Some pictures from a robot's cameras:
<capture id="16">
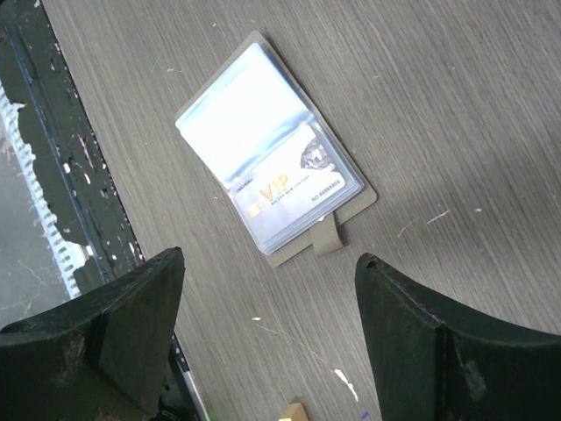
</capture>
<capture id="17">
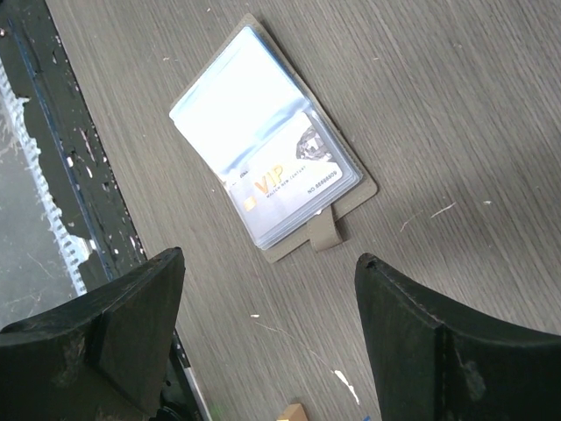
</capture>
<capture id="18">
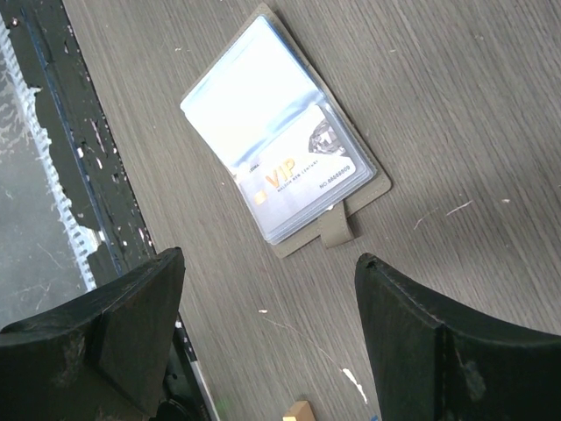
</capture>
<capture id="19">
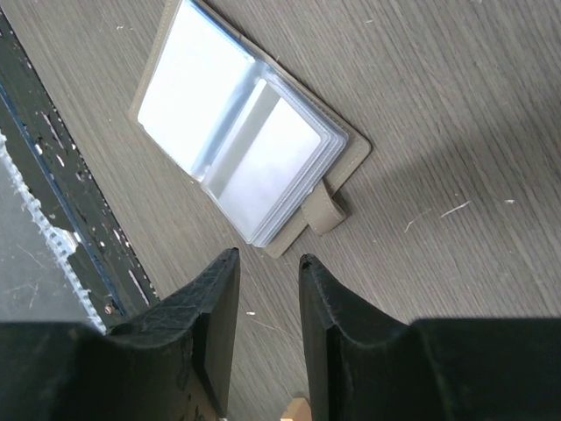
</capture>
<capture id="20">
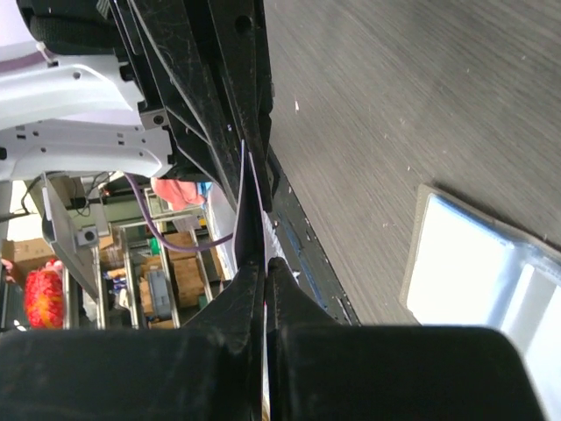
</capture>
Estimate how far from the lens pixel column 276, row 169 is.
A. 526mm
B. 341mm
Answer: A
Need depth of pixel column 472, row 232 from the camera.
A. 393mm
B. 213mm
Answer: B
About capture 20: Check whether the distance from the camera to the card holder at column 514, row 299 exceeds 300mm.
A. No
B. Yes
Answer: A
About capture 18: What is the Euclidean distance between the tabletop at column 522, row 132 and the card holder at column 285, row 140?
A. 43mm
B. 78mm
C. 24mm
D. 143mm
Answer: D
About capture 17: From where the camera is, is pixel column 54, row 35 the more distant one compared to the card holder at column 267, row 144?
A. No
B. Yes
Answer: B
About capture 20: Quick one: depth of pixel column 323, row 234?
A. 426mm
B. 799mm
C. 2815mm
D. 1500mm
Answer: A
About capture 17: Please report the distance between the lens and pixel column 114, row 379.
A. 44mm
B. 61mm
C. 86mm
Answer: C
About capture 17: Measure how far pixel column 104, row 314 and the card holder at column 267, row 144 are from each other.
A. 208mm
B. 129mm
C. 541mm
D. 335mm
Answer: A
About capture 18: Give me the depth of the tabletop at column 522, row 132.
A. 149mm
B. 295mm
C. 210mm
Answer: C
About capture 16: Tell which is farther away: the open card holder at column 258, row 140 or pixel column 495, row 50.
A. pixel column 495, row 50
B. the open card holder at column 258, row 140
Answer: B
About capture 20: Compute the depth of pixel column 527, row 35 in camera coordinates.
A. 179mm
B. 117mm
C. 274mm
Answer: A
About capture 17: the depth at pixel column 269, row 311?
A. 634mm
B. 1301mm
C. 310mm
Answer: C
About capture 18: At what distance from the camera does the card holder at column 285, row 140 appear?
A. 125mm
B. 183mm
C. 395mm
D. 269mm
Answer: D
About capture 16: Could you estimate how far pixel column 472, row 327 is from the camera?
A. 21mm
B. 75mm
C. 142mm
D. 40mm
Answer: B
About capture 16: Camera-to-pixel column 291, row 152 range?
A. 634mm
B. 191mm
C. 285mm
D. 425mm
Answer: C
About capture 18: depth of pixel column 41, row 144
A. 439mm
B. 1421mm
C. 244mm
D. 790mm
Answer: A
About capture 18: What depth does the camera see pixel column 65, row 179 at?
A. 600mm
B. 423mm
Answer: B
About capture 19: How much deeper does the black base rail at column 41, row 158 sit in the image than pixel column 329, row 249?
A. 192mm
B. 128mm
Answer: B
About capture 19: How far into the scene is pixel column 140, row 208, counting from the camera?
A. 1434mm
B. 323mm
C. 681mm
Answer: B
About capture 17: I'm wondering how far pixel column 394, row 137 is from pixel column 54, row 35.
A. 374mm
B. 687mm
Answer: A
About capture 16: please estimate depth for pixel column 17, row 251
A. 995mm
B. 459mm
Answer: B
